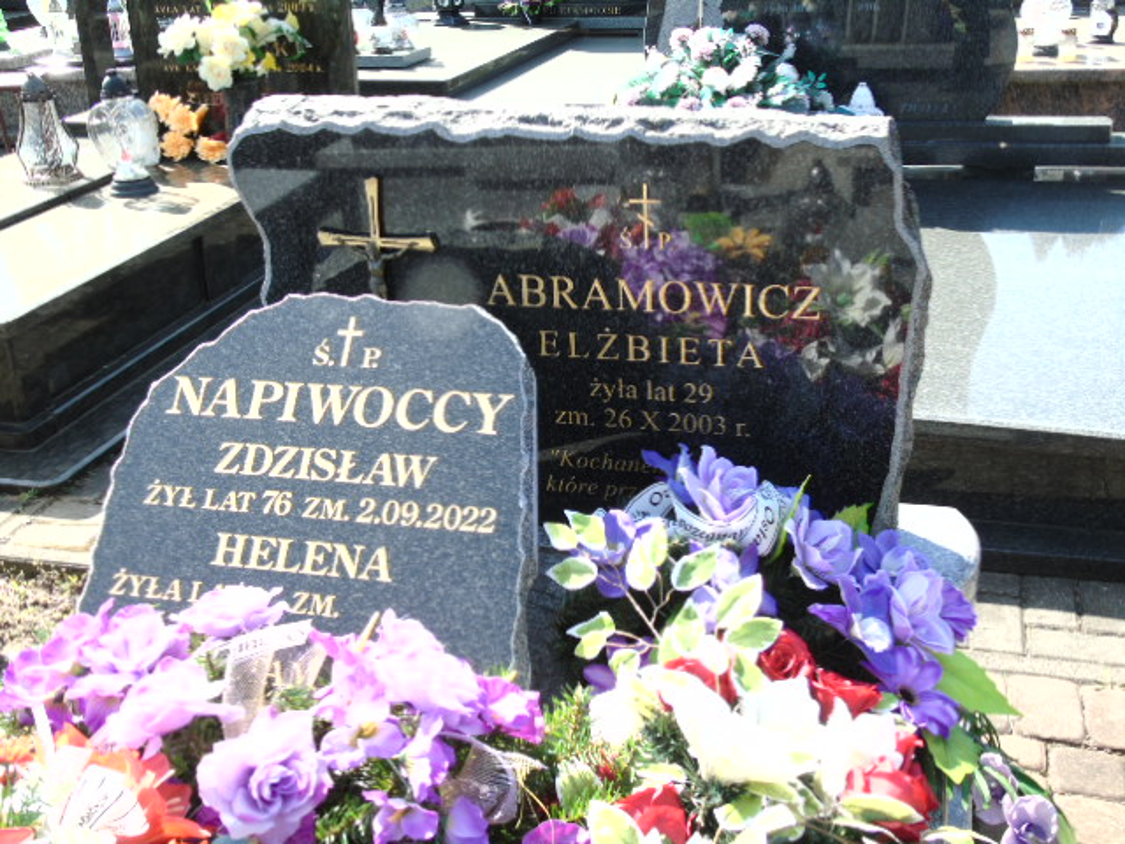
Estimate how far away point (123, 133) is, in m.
3.75
